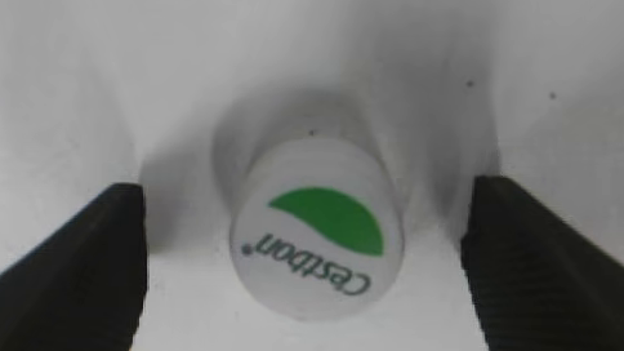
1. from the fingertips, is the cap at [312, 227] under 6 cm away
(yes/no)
Yes
